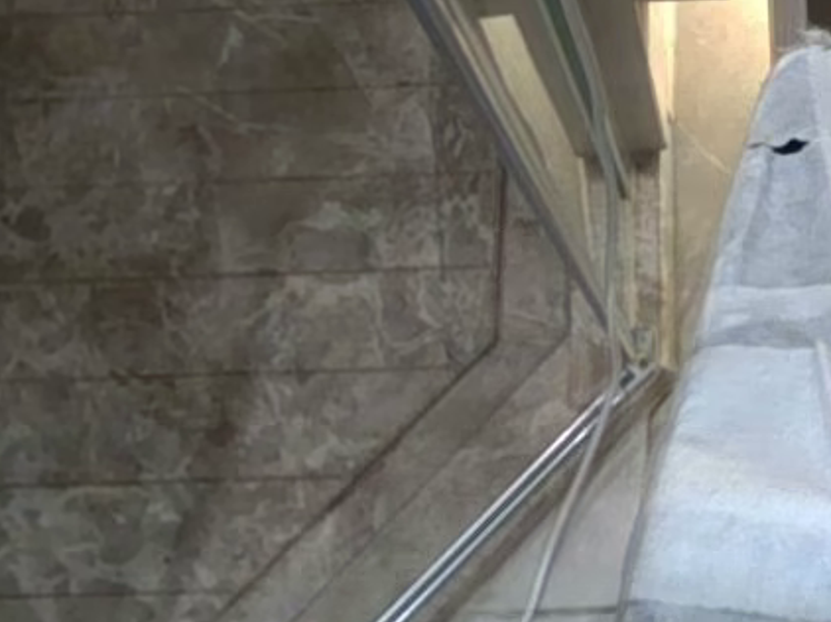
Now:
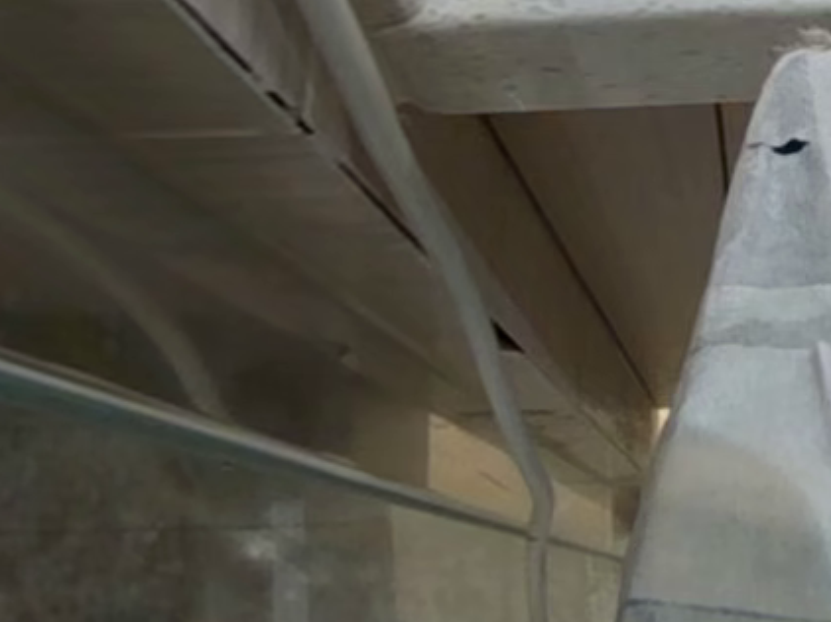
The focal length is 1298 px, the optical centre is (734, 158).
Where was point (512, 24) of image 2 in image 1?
out of view
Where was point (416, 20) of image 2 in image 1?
out of view
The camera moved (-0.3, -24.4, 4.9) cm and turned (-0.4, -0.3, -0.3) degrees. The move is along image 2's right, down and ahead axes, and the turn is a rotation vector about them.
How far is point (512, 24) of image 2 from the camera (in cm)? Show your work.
Match in image 1: out of view, so can't triangulate
Estimated depth ~ 26.3 cm
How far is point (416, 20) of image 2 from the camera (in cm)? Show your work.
Match in image 1: out of view, so can't triangulate
Estimated depth ~ 26.5 cm
